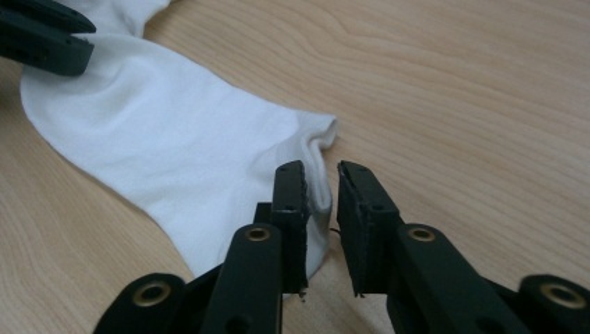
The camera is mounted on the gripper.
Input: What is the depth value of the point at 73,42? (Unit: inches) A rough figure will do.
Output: 6 in or so.
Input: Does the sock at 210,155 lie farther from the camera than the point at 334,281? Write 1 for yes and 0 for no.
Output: 1
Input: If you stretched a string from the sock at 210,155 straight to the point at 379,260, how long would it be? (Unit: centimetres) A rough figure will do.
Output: Straight line: 9 cm.
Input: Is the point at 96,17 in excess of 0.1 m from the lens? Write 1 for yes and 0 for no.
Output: 1
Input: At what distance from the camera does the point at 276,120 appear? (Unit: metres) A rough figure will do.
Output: Roughly 0.14 m from the viewpoint.
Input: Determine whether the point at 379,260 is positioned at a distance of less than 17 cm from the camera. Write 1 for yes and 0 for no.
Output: 1
